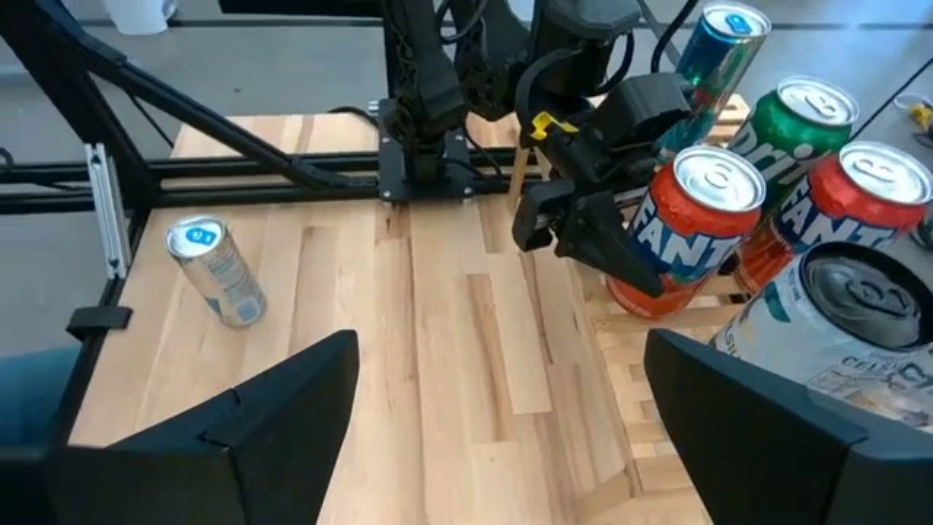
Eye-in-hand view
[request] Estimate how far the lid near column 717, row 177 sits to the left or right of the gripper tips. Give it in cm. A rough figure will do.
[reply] Right: 14 cm
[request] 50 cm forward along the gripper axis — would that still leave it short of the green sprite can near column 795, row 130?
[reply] No
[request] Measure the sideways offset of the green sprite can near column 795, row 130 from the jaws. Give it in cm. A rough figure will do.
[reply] Right: 22 cm
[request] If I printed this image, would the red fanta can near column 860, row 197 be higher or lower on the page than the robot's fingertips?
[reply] Higher
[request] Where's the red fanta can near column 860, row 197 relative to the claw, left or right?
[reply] Right
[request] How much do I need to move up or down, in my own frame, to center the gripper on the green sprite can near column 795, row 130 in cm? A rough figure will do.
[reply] Up: 3 cm
